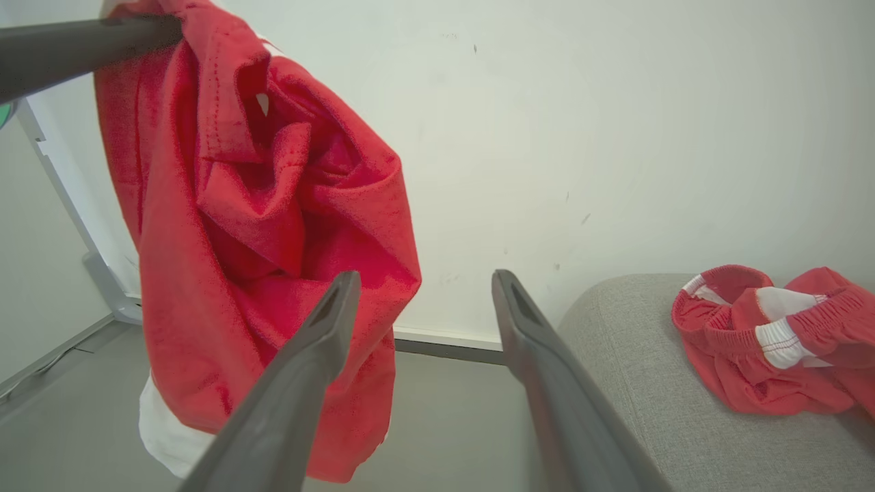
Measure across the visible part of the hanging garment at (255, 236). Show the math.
Real span ≈ 11.7 cm
Edges: (138, 252), (410, 217)
Apparent span = √((410 - 138)² + (252 - 217)²) = 274 px
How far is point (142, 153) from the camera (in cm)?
13.7
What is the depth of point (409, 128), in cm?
51.6
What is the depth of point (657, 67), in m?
0.41
